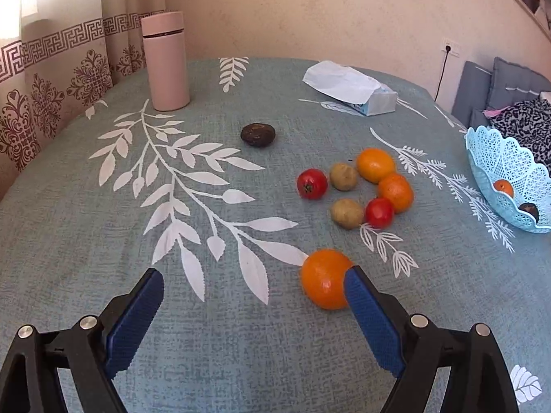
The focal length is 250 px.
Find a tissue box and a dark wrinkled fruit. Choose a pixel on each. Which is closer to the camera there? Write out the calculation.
Tissue box: pixel (354, 89), depth ≈ 35.1 cm
Dark wrinkled fruit: pixel (257, 134), depth ≈ 27.9 cm
Depths: 27.9 < 35.1
Closer to the camera: dark wrinkled fruit
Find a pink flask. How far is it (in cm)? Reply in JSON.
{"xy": [166, 60], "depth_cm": 31.8}
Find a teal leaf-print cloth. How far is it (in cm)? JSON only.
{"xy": [133, 217], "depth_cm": 20.9}
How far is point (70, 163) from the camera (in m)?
0.249
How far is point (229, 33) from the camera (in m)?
0.996
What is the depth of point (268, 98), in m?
0.396
